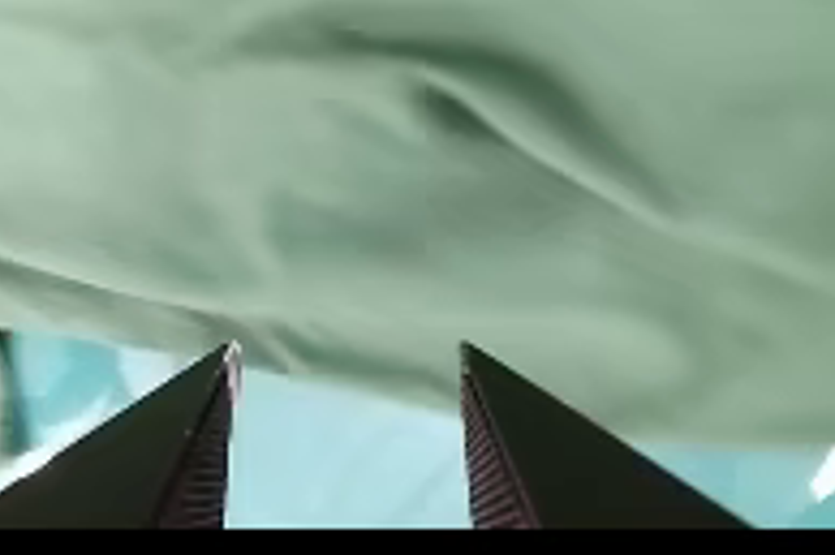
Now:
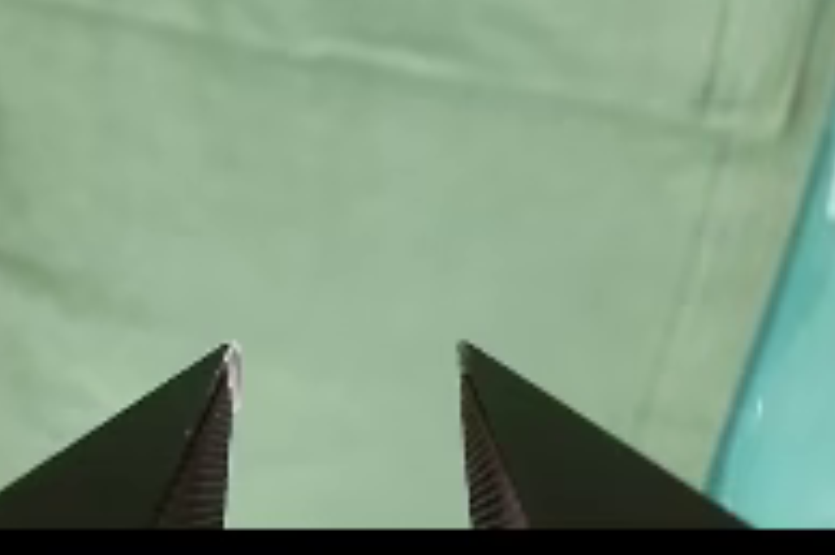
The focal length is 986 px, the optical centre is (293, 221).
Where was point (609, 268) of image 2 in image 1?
[754, 88]
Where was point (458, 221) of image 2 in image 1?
[577, 50]
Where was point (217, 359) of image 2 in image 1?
on the gripper
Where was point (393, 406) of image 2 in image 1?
[516, 266]
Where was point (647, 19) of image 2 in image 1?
out of view
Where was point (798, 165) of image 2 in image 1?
out of view
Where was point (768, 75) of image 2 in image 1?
out of view
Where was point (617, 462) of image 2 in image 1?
on the gripper
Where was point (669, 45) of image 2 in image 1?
out of view
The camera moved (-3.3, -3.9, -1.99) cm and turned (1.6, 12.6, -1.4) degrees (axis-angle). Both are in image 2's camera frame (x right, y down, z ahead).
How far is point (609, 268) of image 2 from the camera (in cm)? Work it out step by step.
Same point in image 1: (754, 88)
Lens distortion: small
Corrected for the turn = (754, 88) rotated by (-1.6, -12.6, 1.4) degrees = (512, 133)
Disparity in y = 133 - 268 = -135 px
Pixels from centre = 133 - 221 = -88 px
Depth = (focal length * move down - pixels from centre * move ahead) / disparity = (986 * (-3.9) - (-88) * (-1.99)) / (-135) = (-3845.4 - 175.12) / (-135) = -4020.52 / (-135) = 29.8 cm
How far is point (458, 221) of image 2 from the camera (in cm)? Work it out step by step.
Same point in image 1: (577, 50)
Lens distortion: small
Corrected for the turn = (577, 50) rotated by (-1.6, -12.6, 1.4) degrees = (356, 88)
Disparity in y = 88 - 221 = -133 px
Pixels from centre = 88 - 221 = -133 px
Depth = (focal length * move down - pixels from centre * move ahead) / disparity = (986 * (-3.9) - (-133) * (-1.99)) / (-133) = (-3845.4 - 264.67) / (-133) = -4110.07 / (-133) = 30.9 cm
